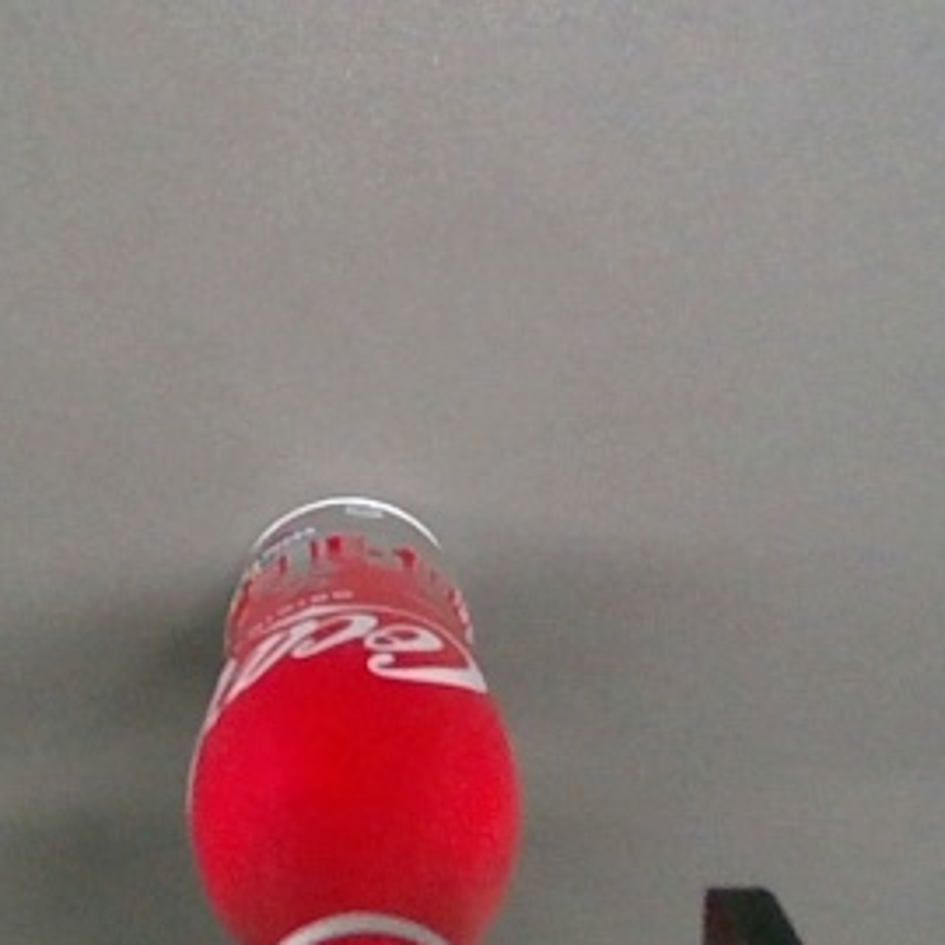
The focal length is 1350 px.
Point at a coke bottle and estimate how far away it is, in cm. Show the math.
Location: (348, 771)
Endpoints: (201, 871), (509, 871)
Apparent size = 509 - 201 = 308 px
True size ≈ 4.0 cm
Depth = focal length * true size / apparent size = 1350 * 4.0 / 308 = 17.5 cm
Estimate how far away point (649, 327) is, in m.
0.302
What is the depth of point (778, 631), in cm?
31.5
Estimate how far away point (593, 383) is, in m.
0.303
